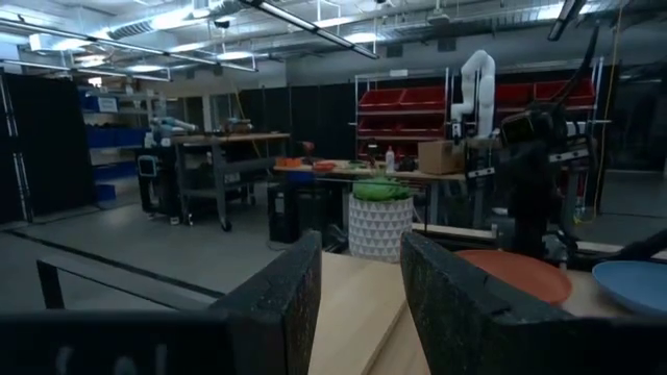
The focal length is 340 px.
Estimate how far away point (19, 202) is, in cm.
396.1
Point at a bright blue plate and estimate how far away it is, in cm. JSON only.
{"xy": [633, 280], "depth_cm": 55.3}
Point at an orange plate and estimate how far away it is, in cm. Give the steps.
Pixel: (532, 275)
Edge pixels: (477, 250), (570, 293)
Size in the image = √((570 − 477)² + (293 − 250)²) = 102 px
True size ≈ 17.8 cm
Depth = focal length × true size ÷ size in the image = 340 × 17.8 ÷ 102 = 59.3 cm
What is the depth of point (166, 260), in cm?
299.5
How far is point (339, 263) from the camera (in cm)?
60.7
